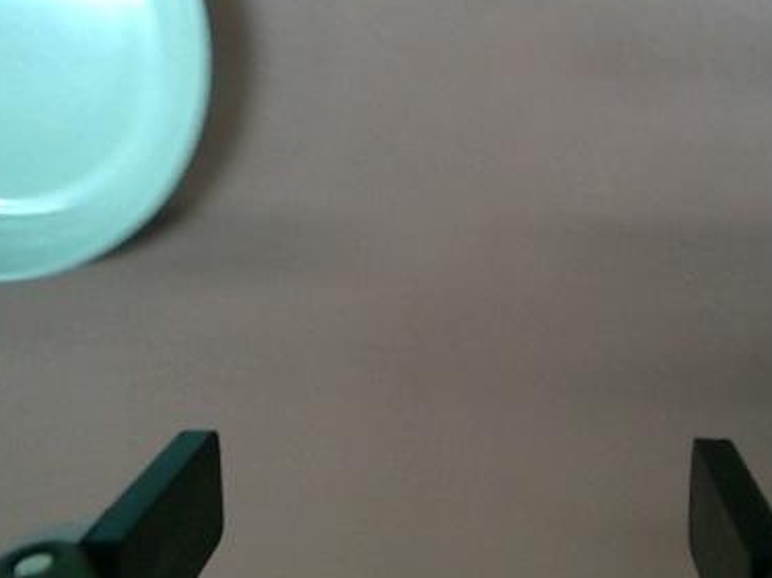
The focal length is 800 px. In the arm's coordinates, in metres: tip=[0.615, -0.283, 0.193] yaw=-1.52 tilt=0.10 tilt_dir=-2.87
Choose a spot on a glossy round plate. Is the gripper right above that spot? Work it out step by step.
Glossy round plate: at (27, 54)
Where the gripper would land: (473, 240)
Offset right in the image ≈ -0.184 m
Offset up in the image ≈ 0.086 m
Image right, in the arm's axes = (cos(yaw), sin(yaw)) = (cos(-1.52), sin(-1.52)) = (0.051, -0.999)
Image up, in the arm's axes = (-sin(yaw), cos(yaw)) = (0.999, 0.051)
Move = offset right · image right + offset up · image up = -0.184 · (0.051, -0.999) + 0.086 · (0.999, 0.051) = (0.077, 0.188) m
Goal = tip + move = (0.615, -0.283) + (0.077, 0.188) = (0.692, -0.095) m
Length of the move = √(0.077² + 0.188²) = 0.203 m
Lined up (within 0.02 m)? 0.203 ≥ 0.02, so no
